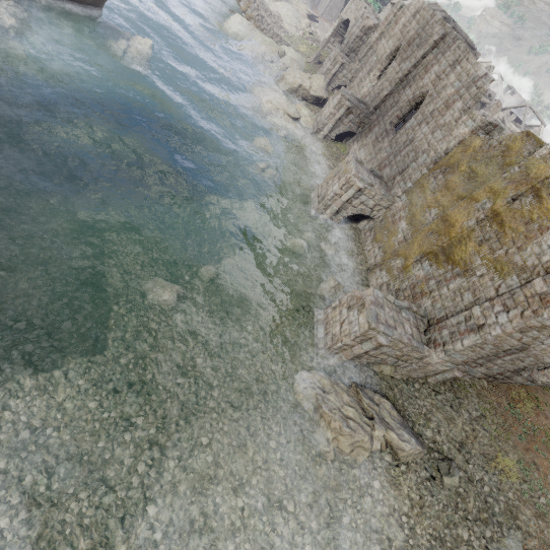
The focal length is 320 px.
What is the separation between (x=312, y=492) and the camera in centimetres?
1025

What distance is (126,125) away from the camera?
54.5 ft

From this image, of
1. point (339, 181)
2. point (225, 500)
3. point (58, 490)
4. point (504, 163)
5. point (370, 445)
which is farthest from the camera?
point (339, 181)

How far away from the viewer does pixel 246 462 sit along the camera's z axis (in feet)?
32.8

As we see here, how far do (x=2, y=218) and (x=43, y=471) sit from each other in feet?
25.3

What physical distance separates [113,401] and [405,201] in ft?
53.6

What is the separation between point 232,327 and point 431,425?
889cm

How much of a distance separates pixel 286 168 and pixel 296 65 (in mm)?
17853

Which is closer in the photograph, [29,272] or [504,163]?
[29,272]

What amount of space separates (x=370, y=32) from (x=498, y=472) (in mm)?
37557

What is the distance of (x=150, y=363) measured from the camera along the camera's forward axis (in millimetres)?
10388

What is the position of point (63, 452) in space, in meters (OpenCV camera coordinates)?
(-5.06, 4.23, 8.16)

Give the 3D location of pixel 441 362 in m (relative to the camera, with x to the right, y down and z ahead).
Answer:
(6.67, 3.47, 12.84)

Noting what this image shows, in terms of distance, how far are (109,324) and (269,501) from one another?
716cm

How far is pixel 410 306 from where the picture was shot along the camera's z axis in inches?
528

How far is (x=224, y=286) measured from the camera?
45.0 feet

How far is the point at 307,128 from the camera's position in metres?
25.9

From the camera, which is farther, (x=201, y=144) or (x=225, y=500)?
(x=201, y=144)

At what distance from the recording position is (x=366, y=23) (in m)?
31.2

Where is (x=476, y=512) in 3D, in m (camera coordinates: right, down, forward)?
(7.11, 8.35, 11.52)

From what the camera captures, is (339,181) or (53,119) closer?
(53,119)

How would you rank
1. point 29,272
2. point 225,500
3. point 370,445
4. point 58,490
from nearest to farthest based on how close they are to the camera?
point 58,490
point 225,500
point 29,272
point 370,445

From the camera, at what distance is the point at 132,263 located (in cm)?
1225
